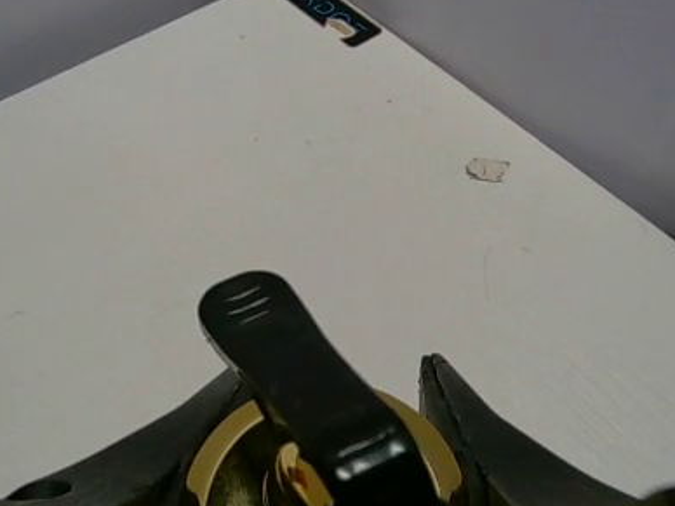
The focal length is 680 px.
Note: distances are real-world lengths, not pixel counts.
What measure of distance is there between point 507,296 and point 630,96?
15.8cm

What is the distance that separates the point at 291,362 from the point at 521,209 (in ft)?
1.254

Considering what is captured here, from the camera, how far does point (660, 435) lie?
1.168 ft

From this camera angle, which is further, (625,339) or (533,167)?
(533,167)

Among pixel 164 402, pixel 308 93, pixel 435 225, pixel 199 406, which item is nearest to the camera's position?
pixel 199 406

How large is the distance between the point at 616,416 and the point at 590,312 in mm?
67

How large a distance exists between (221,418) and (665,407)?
337 mm

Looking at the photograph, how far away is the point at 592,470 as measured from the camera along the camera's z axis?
0.344 meters

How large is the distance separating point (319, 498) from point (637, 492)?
319mm

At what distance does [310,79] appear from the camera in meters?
0.517

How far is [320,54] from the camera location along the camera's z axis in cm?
53.5

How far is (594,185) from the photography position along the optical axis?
463 mm

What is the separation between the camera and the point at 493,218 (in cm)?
44.3

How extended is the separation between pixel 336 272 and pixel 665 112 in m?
0.232

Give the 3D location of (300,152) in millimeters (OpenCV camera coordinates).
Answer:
(-25, -69, 474)

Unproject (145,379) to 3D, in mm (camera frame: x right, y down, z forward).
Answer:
(-104, 69, 371)

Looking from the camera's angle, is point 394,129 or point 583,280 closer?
point 583,280

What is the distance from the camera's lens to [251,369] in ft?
0.294

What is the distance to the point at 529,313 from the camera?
400 millimetres

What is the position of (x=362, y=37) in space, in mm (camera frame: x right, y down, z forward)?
(21, -170, 548)

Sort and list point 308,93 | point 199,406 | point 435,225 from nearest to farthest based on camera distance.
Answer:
point 199,406 → point 435,225 → point 308,93

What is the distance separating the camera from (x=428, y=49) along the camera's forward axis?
0.540 meters

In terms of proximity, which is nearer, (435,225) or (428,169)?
(435,225)
